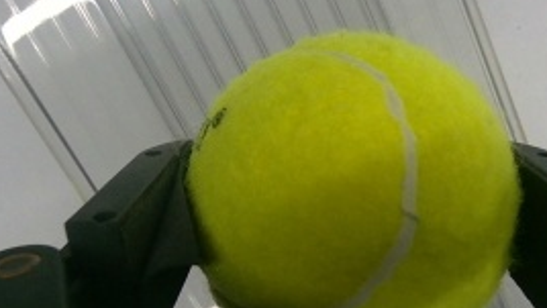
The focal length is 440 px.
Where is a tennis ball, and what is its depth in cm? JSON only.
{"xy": [352, 184], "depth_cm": 7.7}
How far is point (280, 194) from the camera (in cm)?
8.0
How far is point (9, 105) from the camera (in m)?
0.164
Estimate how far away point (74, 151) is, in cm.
16.9
